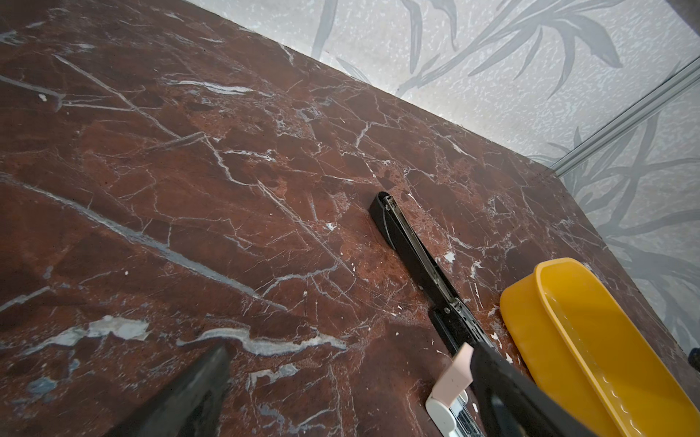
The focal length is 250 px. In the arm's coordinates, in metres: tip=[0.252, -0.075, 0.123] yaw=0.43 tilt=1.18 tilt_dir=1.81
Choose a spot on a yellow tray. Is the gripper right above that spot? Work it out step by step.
Yellow tray: pixel (603, 399)
Where the gripper would land: (278, 391)
Error right in the image ≈ 0.275 m
Error up in the image ≈ -0.003 m
Image right, in the arm's axes = (cos(yaw), sin(yaw)) = (cos(0.43), sin(0.43)) = (0.909, 0.417)
Image up, in the arm's axes = (-sin(yaw), cos(yaw)) = (-0.417, 0.909)
Move = error right × image right + error up × image up = 0.275 × (0.909, 0.417) + (-0.003) × (-0.417, 0.909) = (0.251, 0.112) m
Goal = tip + move = (0.252, -0.075) + (0.251, 0.112) = (0.503, 0.037) m
Length of the move = √(0.251² + 0.112²) = 0.275 m
Lined up (within 0.02 m)? 0.275 ≥ 0.02, so no
